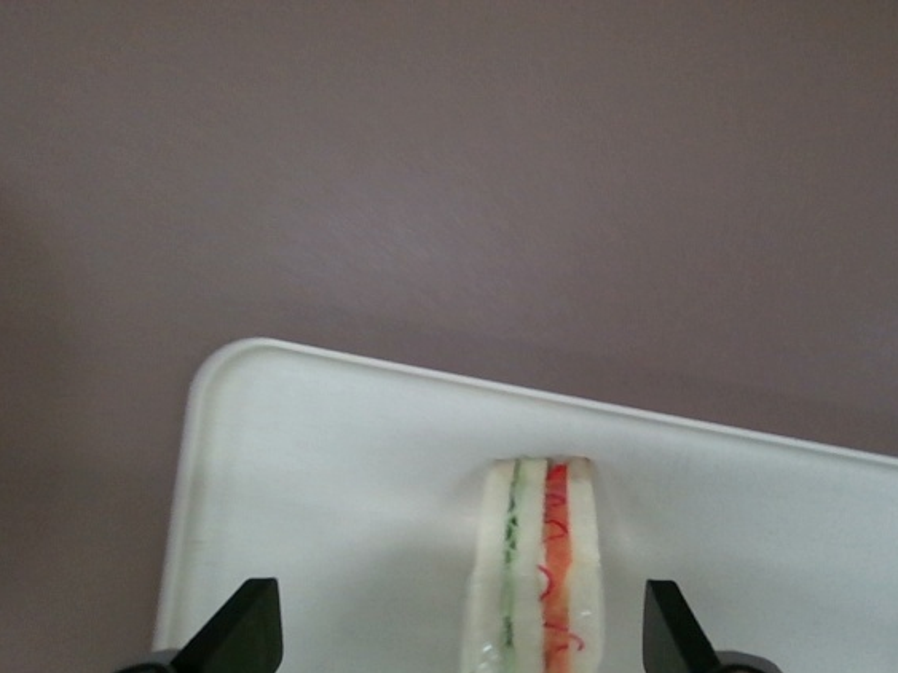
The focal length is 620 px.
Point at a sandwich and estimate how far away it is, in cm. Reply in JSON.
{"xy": [533, 624], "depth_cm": 22.5}
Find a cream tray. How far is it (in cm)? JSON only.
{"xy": [319, 480], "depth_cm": 29.6}
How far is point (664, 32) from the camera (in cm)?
28.0
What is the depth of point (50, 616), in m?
0.305
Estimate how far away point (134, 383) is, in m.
0.296
